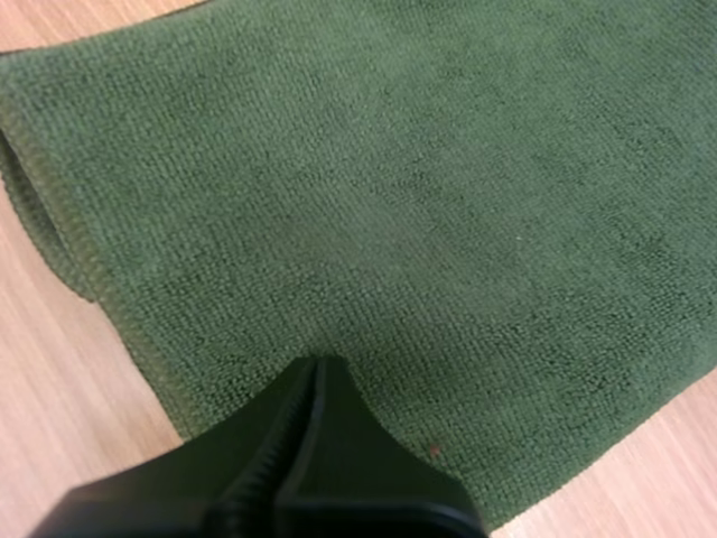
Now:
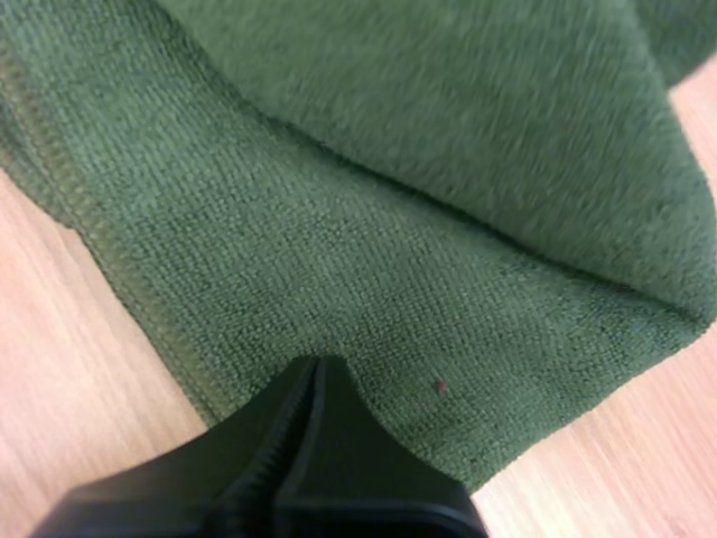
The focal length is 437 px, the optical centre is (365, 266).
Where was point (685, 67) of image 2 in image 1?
out of view
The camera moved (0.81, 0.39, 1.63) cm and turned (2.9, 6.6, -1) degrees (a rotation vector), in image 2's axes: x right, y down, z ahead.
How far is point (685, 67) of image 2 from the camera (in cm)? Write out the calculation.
Same point in image 1: out of view, so can't triangulate
Estimated depth ≈ 16.0 cm
